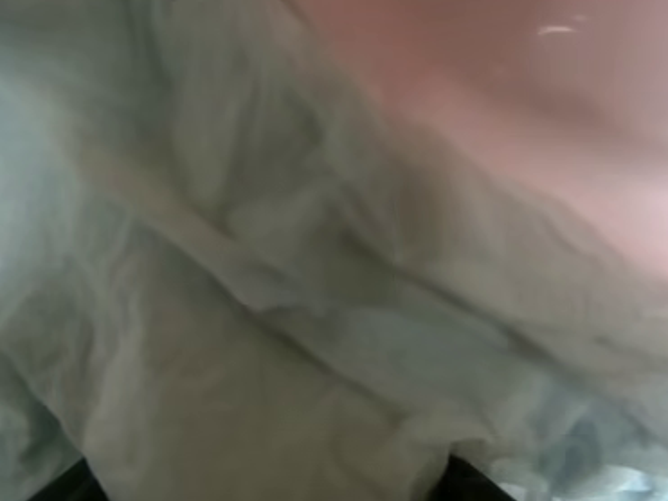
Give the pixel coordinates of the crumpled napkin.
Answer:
(153, 325)

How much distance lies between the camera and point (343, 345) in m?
0.088

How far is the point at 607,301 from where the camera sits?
9.2 cm

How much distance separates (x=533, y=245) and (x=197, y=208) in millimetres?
50

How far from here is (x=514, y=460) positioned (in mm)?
94

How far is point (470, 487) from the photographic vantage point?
80mm

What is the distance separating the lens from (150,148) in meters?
0.086

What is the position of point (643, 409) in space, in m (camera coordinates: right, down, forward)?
(0.049, 0.025, 0.096)

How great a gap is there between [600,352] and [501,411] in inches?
0.69

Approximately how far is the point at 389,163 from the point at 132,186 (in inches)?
1.47

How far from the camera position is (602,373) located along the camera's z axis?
3.71 inches

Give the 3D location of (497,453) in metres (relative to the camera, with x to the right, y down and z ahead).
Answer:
(0.025, 0.032, 0.093)

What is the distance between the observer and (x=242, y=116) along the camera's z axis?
0.083 metres

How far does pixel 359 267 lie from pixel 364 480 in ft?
0.100

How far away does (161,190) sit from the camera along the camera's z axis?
85mm
